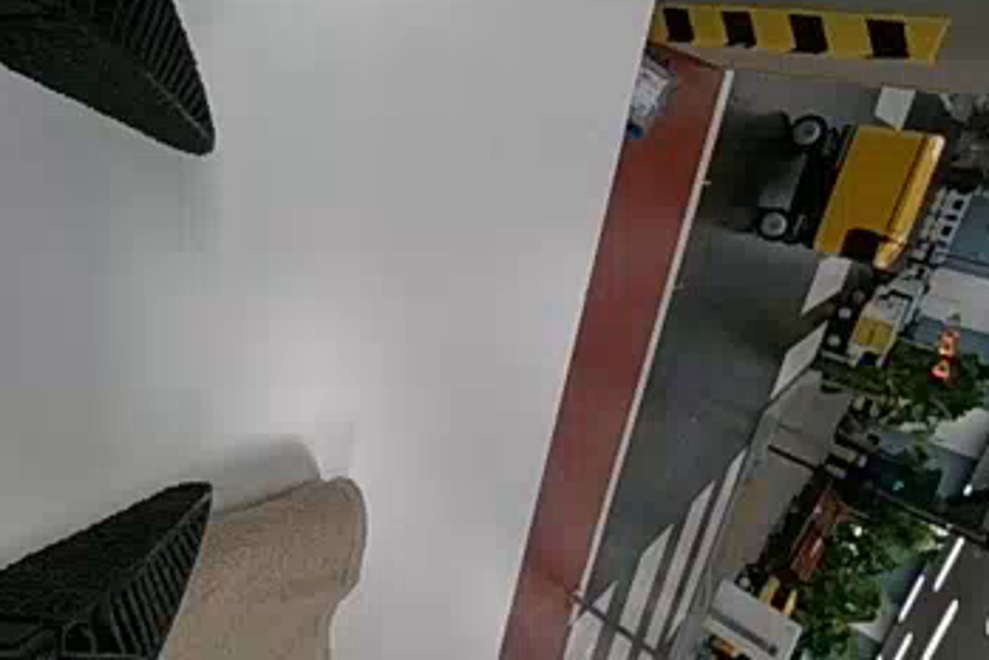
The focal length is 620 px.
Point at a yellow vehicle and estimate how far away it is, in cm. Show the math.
Position in the image: (851, 188)
Opposite edges: (832, 253), (866, 124)
Apparent size = sqrt((866 - 832)^2 + (253 - 124)^2) = 133 px
True size: about 71.0 cm
Depth = focal length * true size / apparent size = 620 * 71.0 / 133 = 331.0 cm
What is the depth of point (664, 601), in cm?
543.7
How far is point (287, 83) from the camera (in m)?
0.244
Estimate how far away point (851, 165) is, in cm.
335.5
